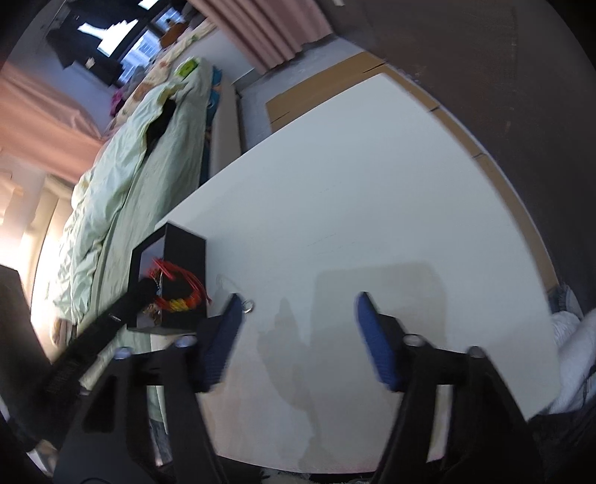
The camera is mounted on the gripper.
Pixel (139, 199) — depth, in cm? 50.1 centimeters
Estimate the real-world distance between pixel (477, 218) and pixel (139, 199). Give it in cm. 67.6 centimeters
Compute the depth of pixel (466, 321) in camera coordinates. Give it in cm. 11.2 centimeters
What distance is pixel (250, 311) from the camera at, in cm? 20.1 centimeters
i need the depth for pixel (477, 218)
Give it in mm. 126 millimeters
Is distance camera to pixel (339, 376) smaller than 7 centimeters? no
